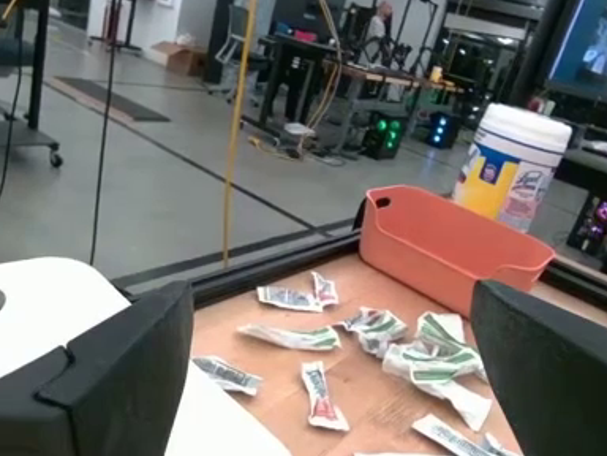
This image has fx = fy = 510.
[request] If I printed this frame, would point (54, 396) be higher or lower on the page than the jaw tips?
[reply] Point (54, 396) is lower in the frame.
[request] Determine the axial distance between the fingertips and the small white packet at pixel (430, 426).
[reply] Roughly 7.1 in ahead of the tips.
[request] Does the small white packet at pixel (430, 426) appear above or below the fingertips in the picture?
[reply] In the picture, the small white packet at pixel (430, 426) is below the fingertips.
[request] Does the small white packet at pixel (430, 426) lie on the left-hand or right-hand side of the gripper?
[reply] Easy: right.
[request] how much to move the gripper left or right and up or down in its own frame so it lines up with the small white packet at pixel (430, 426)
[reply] The gripper should go 3.6 in right and 8.0 in down.
